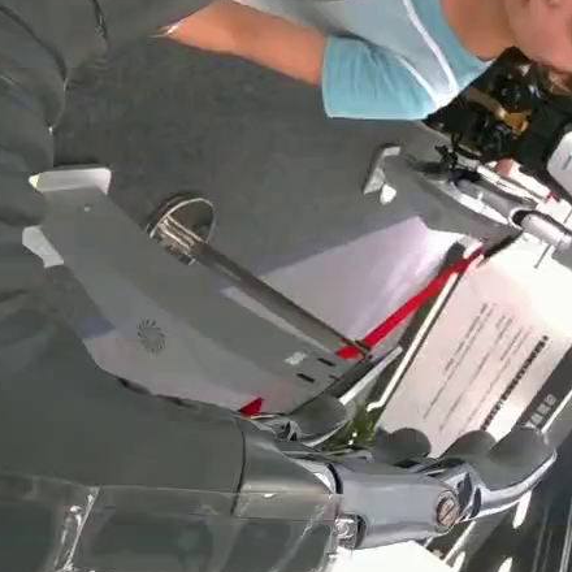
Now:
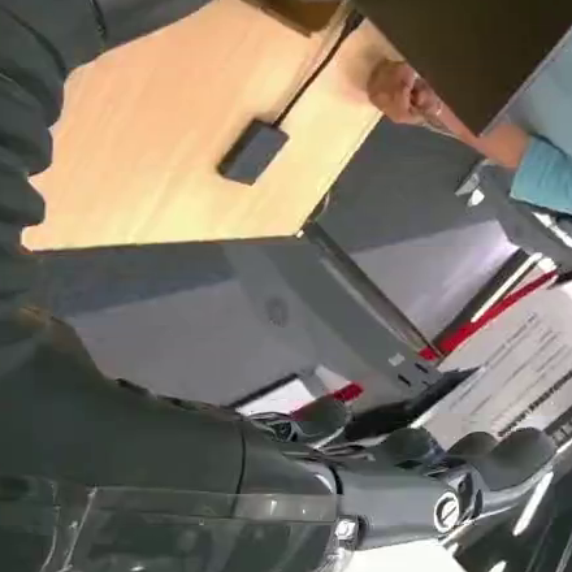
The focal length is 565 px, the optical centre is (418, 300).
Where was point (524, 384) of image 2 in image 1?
[491, 375]
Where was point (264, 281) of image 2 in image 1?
[131, 307]
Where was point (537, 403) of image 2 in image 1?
[508, 392]
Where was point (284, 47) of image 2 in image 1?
out of view
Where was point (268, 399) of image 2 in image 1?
hidden
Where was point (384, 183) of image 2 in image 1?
[277, 191]
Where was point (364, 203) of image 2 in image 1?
[262, 216]
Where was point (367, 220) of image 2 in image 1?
[271, 235]
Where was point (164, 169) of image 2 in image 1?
out of view
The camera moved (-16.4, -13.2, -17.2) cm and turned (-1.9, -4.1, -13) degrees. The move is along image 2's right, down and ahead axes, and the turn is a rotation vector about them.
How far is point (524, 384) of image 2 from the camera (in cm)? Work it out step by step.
In image 1: (491, 375)
Lens distortion: small
Without the rotation = (491, 375) rotated by (1.9, 4.1, 13) degrees = (515, 376)
Parallax in x = 515 - 524 = -9 px, too small to triangulate
Depth ≈ 771.5 cm
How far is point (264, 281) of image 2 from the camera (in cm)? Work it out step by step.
In image 1: (131, 307)
Lens distortion: small
Without the rotation = (131, 307) rotated by (1.9, 4.1, 13) degrees = (187, 230)
Parallax in x = 187 - 264 = -77 px
Pixels from centre = 187 - 418 = -231 px
Depth = (focal length · move right - pixels from centre · move ahead) / parallax = (565 · (-16.4) - (-231) · (-17.2)) / (-77) = (-9266 - 3973.2) / (-77) = -13239.2 / (-77) = 171.9 cm
